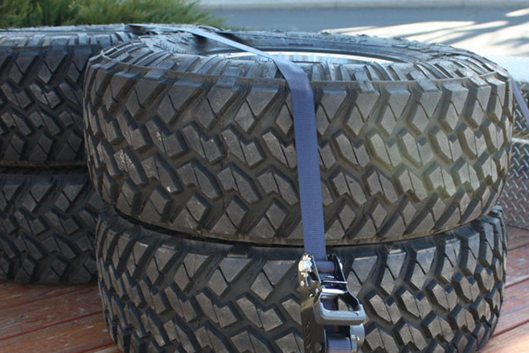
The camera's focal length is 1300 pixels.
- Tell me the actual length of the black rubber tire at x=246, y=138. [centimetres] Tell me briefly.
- Around 84 centimetres long.
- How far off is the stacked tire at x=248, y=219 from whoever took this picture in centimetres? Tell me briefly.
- Depth: 260 centimetres.
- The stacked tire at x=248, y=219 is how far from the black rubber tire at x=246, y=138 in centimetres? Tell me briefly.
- Approximately 16 centimetres.
